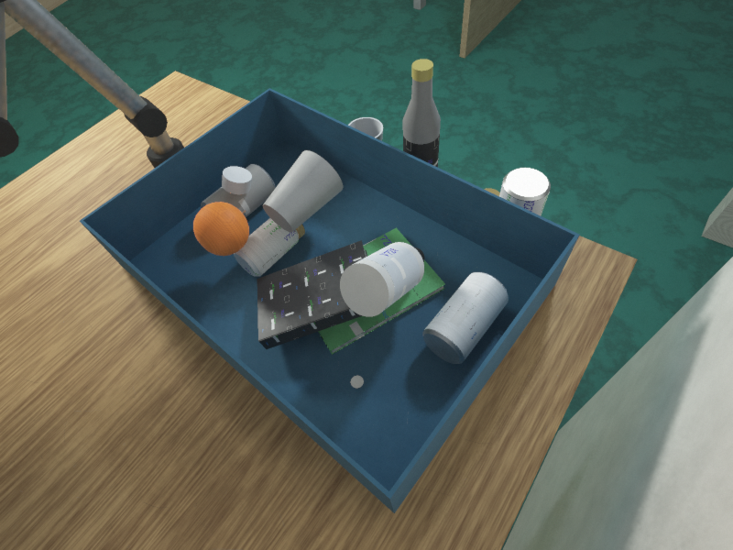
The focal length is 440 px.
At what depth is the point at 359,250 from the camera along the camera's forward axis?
2.180ft

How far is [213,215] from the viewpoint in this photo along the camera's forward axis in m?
0.63

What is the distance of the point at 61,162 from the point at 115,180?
0.16 metres

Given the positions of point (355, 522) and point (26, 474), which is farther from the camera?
point (26, 474)

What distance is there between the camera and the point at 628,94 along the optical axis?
2.18 meters

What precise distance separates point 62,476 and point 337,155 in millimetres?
642

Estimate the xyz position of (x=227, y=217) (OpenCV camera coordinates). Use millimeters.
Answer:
(-198, -82, 633)

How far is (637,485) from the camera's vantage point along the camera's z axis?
50.6cm

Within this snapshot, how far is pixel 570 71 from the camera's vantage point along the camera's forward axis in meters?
2.33

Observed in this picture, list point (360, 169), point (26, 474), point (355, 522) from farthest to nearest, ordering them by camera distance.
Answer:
point (360, 169) → point (26, 474) → point (355, 522)

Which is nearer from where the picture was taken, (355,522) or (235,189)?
(355,522)

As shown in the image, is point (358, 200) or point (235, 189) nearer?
point (235, 189)

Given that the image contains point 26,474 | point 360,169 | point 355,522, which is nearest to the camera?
point 355,522

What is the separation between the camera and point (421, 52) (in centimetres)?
255.0

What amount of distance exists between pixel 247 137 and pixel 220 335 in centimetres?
38.9

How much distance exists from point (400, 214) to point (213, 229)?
1.044ft

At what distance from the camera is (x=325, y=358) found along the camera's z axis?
0.64m

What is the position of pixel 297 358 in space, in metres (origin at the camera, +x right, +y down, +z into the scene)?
(-0.100, 0.121, 0.641)

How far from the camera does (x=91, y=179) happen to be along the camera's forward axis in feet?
2.98

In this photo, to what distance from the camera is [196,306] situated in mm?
707

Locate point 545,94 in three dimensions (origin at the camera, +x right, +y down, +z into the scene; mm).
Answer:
(904, -909, 2236)

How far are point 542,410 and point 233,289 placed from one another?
492 mm

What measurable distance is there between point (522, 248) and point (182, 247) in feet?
1.87
